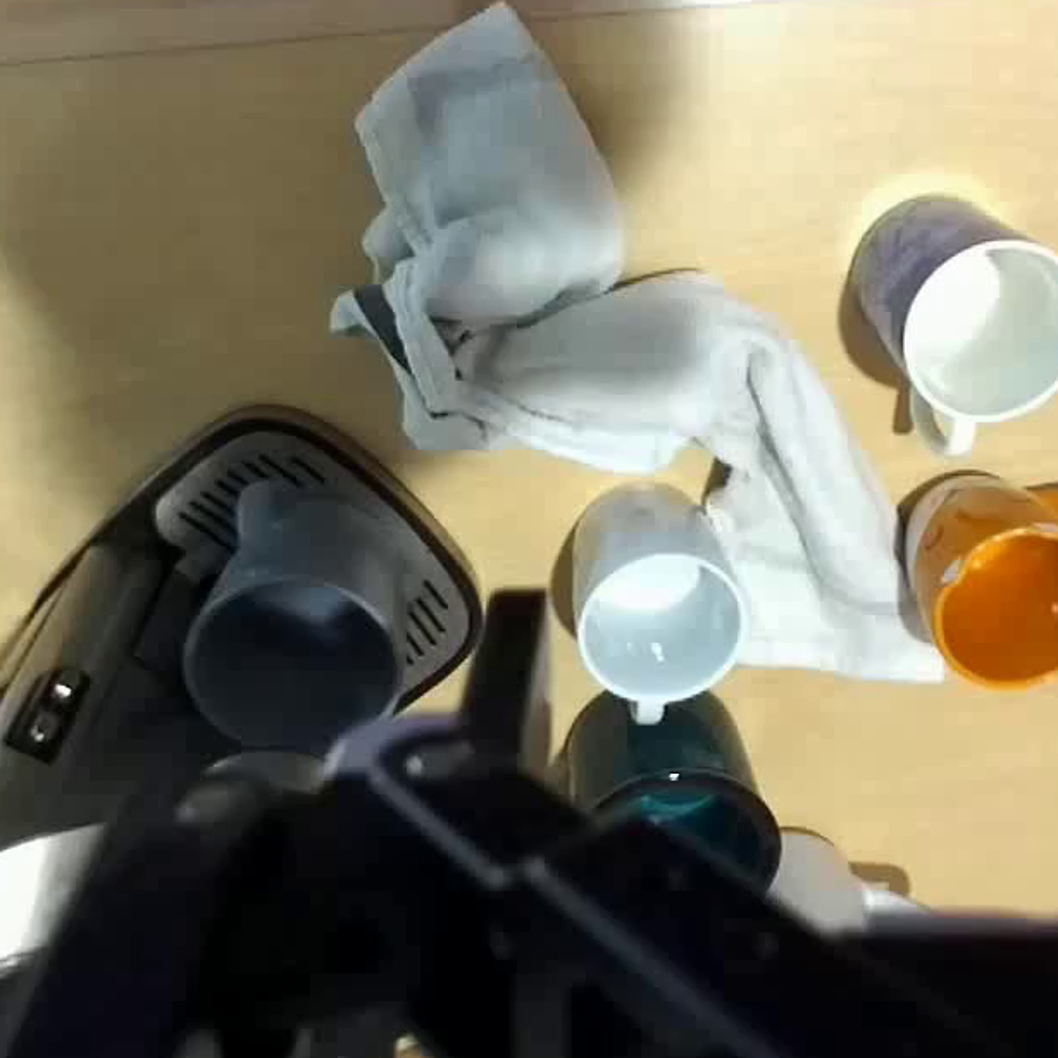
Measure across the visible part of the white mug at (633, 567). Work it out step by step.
Actual span ~ 10.8 cm
Endpoints: (598, 498), (697, 695)
Span in pixels = sqrt((697 - 598)**2 + (695 - 498)**2) = 220 px
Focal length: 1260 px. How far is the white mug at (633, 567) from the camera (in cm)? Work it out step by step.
Distance from the camera = focal length * actual span / span in pixels = 1260 * 10.8 / 220 = 61.9 cm
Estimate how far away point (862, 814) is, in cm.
74.1
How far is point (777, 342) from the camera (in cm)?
55.3
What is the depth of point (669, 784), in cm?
60.4
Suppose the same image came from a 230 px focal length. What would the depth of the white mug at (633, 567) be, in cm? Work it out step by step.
Distance from the camera = focal length * actual span / span in pixels = 230 * 10.8 / 220 = 11.3 cm
